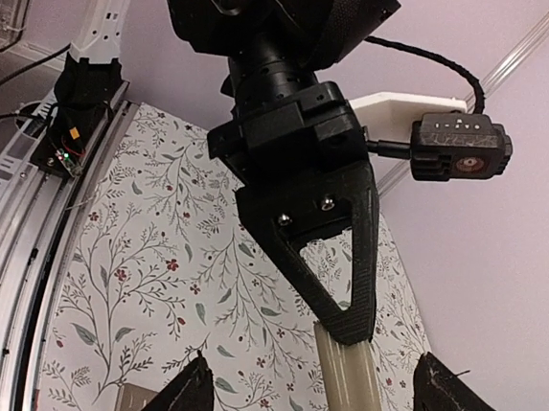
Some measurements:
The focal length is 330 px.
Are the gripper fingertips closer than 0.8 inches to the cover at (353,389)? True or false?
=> false
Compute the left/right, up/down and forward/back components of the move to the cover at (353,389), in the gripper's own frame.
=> 0.7 inches right, 1.5 inches down and 0.7 inches forward
